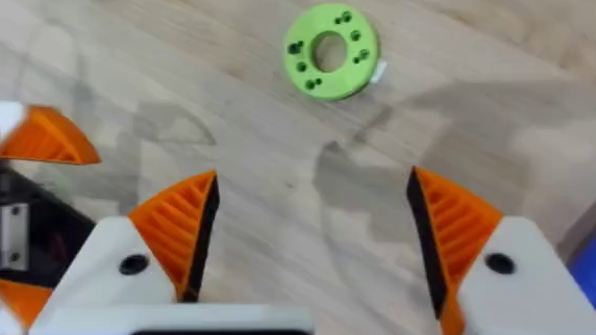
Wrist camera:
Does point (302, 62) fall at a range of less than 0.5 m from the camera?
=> yes
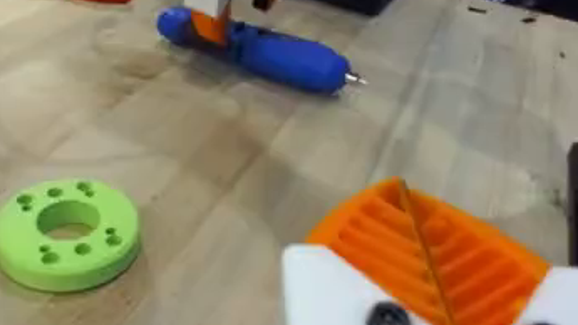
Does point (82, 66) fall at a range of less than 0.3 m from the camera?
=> no
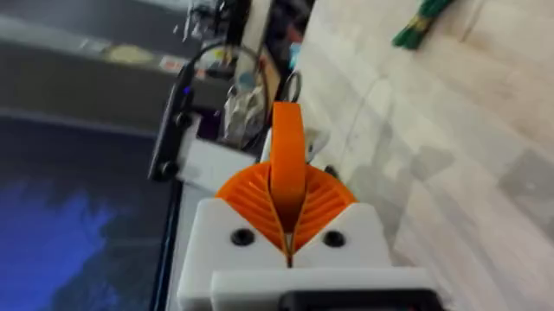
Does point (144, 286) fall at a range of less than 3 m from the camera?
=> yes
